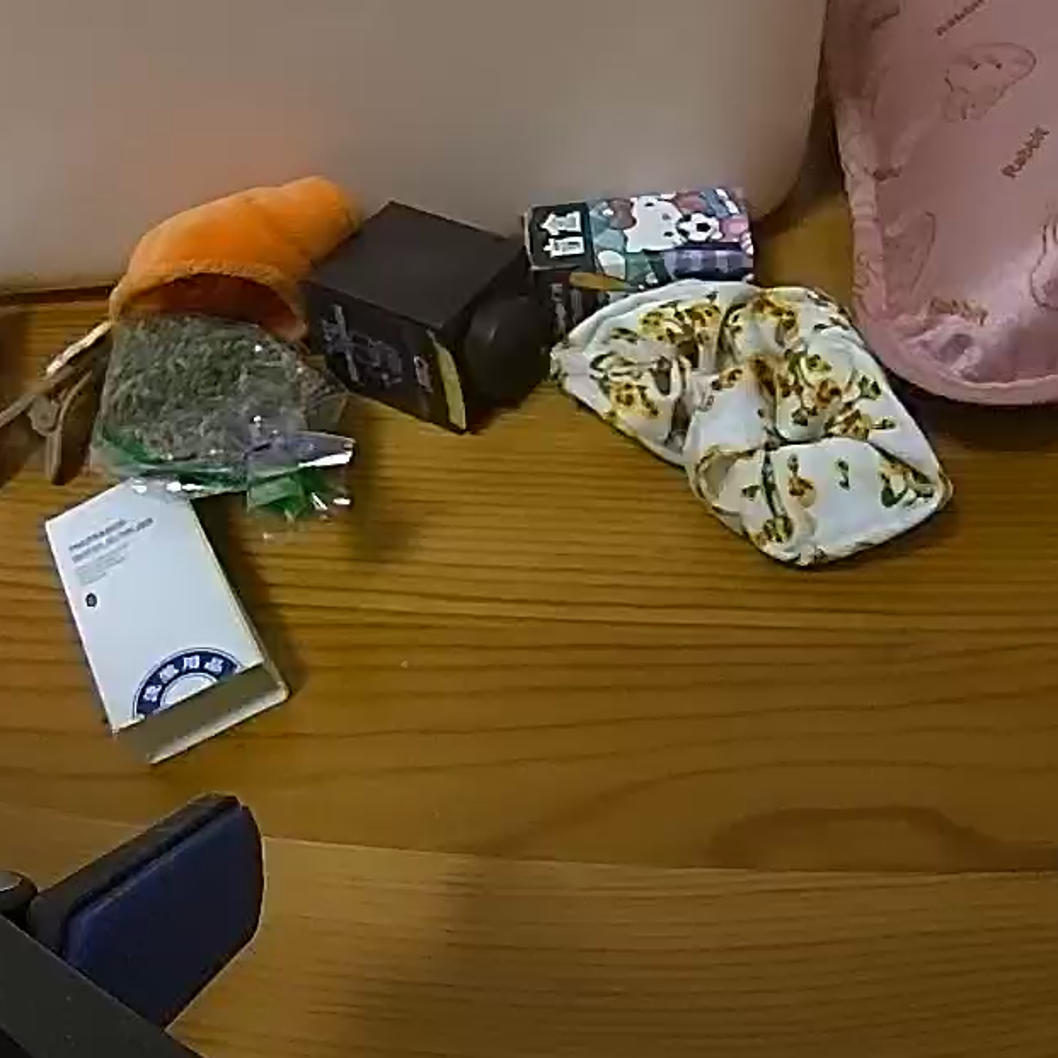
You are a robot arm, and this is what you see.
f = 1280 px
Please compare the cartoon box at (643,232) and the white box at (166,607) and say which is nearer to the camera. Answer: Looks like the white box.
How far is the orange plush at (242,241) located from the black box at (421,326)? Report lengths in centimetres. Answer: It's about 4.6 cm.
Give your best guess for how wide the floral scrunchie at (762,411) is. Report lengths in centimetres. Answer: Around 5.0 cm, I'd say.
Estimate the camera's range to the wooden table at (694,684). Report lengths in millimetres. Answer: 238 mm from the camera.
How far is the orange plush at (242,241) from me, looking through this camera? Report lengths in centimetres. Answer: Depth: 26.1 cm.
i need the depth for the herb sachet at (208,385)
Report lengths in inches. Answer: 10.0 in or so.
